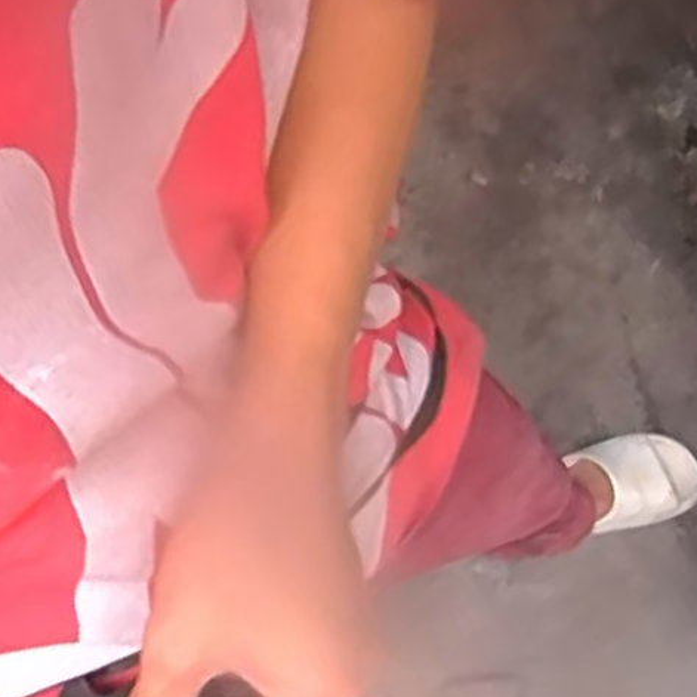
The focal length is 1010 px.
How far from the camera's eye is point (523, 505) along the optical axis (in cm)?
75.4

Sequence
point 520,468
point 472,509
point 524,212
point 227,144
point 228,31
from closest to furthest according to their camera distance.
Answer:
point 228,31 < point 227,144 < point 472,509 < point 520,468 < point 524,212

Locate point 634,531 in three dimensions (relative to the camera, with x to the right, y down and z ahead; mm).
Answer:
(394, 251, 1359)

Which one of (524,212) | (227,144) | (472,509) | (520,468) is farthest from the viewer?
(524,212)

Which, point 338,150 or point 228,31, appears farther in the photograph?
point 338,150

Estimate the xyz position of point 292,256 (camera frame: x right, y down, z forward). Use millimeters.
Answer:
(-18, -32, 351)

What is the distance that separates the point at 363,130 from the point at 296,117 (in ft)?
0.083

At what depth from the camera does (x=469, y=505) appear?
25.52 inches

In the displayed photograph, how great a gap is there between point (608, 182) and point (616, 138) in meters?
0.094

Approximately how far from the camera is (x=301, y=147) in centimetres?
35.4

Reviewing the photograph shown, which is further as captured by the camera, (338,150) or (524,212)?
(524,212)

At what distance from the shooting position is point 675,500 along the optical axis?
1.291 metres

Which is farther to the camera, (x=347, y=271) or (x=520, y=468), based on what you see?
(x=520, y=468)

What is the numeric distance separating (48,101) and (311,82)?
116 millimetres

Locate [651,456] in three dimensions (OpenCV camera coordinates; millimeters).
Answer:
(401, 142, 1296)

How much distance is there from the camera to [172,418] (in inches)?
14.00

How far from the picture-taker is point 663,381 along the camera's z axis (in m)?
1.407

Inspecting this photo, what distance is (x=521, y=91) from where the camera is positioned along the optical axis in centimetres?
168.7

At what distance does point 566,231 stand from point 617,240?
3.20 inches

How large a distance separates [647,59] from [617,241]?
15.43 inches

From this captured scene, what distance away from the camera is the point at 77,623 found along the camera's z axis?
1.247 feet

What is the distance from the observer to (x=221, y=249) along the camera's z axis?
1.162 ft

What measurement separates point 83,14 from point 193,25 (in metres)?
0.041
